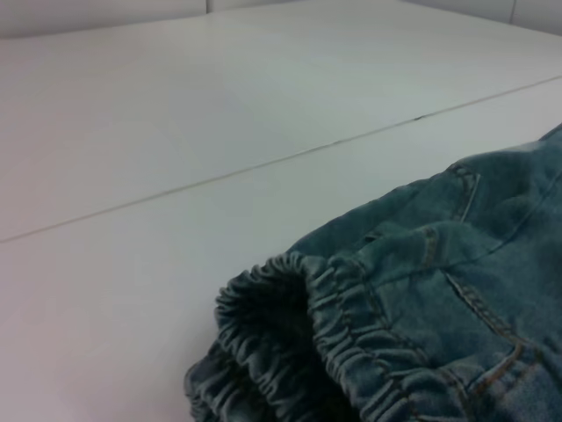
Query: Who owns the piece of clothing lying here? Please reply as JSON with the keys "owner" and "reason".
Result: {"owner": null, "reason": "The photo doesn't show who the clothing belongs to."}
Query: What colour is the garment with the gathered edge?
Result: It is a faded dark blue.
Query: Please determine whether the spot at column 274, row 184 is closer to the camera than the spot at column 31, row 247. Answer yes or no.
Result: No.
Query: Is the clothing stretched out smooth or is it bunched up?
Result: It is bunched up, with creases and gathers in the fabric.
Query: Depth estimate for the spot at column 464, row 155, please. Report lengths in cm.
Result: 49.4 cm.
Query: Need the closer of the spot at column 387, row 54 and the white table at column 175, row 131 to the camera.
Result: The white table at column 175, row 131.
